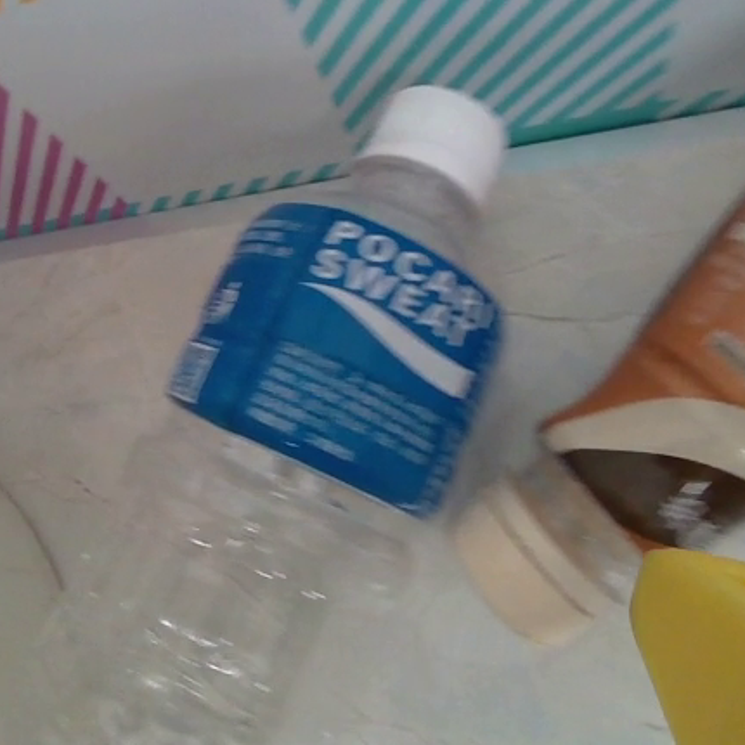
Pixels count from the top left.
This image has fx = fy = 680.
fingertips to the blue-labelled bottle @ column 331, row 364: 1.7 in
the brown-labelled bottle @ column 712, row 382 alignment move from the gripper axis: Right: 2.9 in, then up: 0.5 in
forward distance from the fingertips along the tool axis to the brown-labelled bottle @ column 712, row 382: 1.3 in
